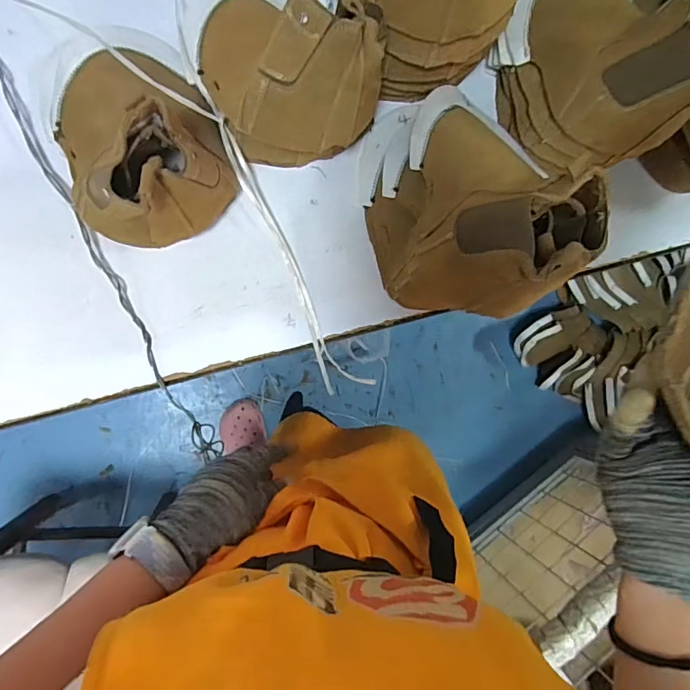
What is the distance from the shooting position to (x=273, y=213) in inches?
22.78

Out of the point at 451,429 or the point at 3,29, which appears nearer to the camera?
the point at 3,29

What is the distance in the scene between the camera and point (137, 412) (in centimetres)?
132.8

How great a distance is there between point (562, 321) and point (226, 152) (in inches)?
47.72

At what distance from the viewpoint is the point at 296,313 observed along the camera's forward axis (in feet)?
1.921

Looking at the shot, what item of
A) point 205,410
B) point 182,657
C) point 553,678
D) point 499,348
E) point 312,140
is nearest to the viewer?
point 182,657

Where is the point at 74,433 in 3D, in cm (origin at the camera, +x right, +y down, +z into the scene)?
(-73.8, 24.2, 131.0)

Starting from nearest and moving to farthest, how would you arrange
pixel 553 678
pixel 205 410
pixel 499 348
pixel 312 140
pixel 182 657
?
pixel 182 657, pixel 553 678, pixel 312 140, pixel 205 410, pixel 499 348

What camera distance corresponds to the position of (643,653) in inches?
12.53

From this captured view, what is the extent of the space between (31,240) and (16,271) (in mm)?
39

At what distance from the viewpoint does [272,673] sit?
21.6 cm

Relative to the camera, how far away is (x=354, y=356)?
4.324 feet

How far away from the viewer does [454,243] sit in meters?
0.447

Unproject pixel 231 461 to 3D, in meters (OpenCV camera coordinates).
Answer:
(-0.110, 0.112, 0.464)

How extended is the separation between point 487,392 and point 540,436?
0.668ft

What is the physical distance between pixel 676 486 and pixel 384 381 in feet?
3.615

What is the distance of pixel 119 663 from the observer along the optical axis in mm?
229

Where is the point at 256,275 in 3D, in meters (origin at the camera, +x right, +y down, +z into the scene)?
(-0.107, -0.085, 0.581)

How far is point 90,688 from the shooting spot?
22.1cm

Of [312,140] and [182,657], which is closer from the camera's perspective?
[182,657]

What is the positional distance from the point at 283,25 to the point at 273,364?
1043 millimetres

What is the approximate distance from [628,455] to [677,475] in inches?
1.27
